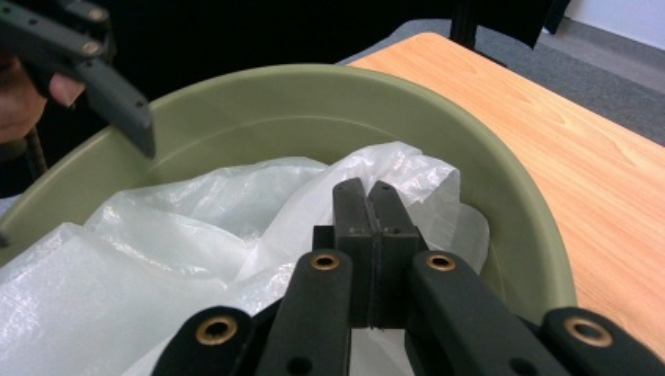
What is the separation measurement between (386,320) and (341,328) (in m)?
0.033

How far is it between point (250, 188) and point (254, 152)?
0.034 metres

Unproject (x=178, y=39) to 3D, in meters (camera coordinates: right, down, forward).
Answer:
(-0.460, -0.442, 1.014)

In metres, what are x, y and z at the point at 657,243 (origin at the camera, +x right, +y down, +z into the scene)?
(0.287, 0.049, 0.298)

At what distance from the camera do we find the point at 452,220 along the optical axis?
155 millimetres

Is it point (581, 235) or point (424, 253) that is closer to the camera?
point (424, 253)

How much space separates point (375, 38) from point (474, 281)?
4.748 feet

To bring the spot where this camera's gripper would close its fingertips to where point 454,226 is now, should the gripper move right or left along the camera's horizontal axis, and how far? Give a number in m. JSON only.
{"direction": "right", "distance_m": 0.047}

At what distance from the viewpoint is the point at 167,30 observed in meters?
0.986

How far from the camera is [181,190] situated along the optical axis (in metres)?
0.193

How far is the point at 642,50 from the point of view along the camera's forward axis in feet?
4.426

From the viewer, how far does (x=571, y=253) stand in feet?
0.994

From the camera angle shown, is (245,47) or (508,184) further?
(245,47)

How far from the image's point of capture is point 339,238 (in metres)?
0.079

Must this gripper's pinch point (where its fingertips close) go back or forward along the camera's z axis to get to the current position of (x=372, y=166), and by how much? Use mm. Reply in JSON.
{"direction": "forward", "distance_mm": 27}

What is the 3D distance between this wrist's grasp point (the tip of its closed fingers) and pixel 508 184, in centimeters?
7.1

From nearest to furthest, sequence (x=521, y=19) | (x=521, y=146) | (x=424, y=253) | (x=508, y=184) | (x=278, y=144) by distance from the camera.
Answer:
(x=424, y=253), (x=508, y=184), (x=278, y=144), (x=521, y=146), (x=521, y=19)

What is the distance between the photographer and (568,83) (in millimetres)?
1384

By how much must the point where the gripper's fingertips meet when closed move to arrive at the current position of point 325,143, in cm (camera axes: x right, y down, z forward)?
(-1.3, -3.4, 10.2)

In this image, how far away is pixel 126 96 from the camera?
0.460 feet

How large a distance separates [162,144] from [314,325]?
0.177 meters

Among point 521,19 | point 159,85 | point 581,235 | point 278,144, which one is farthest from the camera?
point 521,19

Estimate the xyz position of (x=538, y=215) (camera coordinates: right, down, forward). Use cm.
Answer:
(7.8, 1.1, 12.7)

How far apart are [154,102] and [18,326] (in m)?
0.118

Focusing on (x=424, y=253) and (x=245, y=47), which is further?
(x=245, y=47)

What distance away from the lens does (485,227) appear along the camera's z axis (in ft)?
0.507
